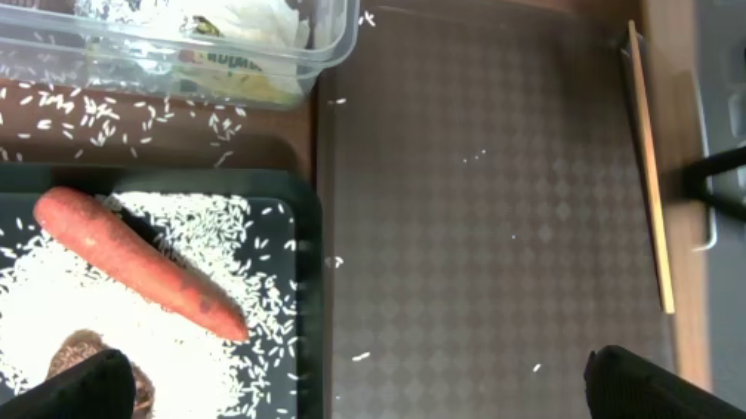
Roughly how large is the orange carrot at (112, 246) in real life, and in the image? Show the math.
Actual size: about 13.4 cm
Endpoints: (41, 195), (244, 340)
Apparent size = sqrt((244 - 41)^2 + (340 - 195)^2) = 249 px
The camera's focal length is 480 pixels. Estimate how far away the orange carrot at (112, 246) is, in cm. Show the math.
Distance from the camera = focal length * actual size / apparent size = 480 * 13.4 / 249 = 25.8 cm
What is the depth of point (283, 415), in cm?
29.0
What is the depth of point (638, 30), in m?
0.420
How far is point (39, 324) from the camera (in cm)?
26.2
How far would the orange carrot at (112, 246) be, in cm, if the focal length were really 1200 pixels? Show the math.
Distance from the camera = focal length * actual size / apparent size = 1200 * 13.4 / 249 = 64.6 cm
